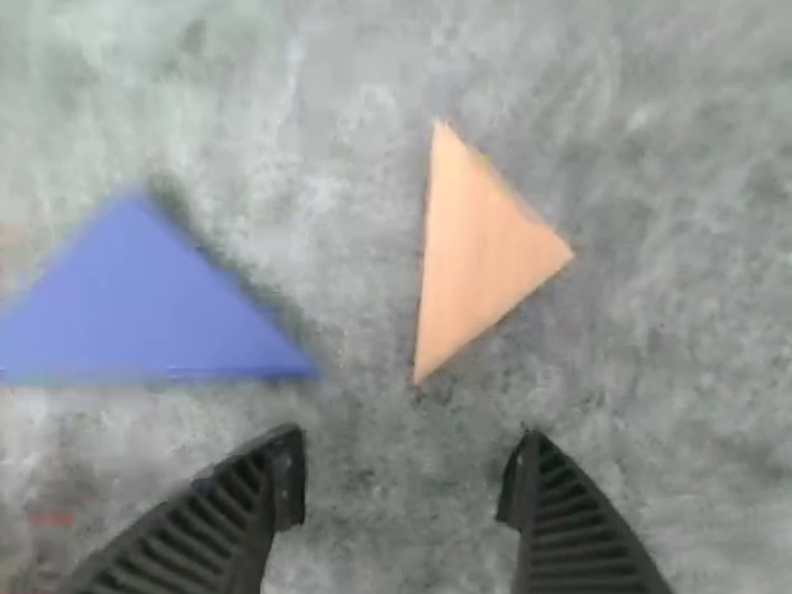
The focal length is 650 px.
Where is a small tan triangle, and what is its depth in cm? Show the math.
Pixel: (483, 252)
Edge pixels: (423, 252), (567, 263)
Apparent size = √((567 − 423)² + (263 − 252)²) = 144 px
Real size ≈ 2.4 cm
Distance from the camera = focal length × real size ÷ apparent size = 650 × 2.4 ÷ 144 = 10.8 cm
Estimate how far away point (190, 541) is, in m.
0.09
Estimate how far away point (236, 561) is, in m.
0.09
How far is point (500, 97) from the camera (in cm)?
12.0
